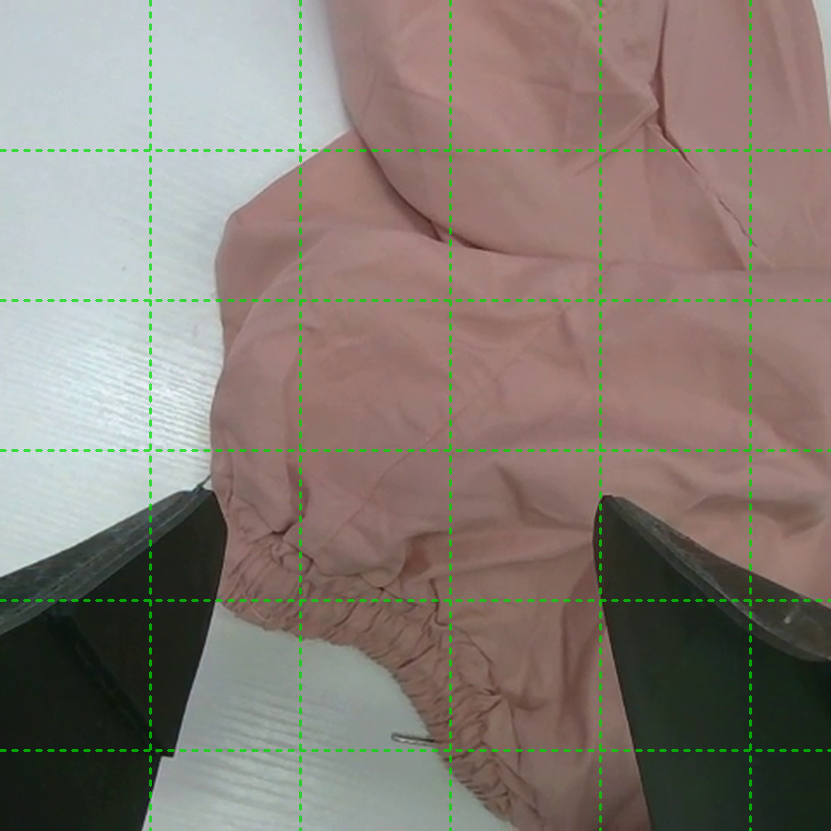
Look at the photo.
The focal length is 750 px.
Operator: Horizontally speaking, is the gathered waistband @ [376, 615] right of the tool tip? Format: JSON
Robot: {"result": false}
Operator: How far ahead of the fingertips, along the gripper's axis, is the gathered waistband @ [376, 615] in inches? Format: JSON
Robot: {"result_in": 2.0}
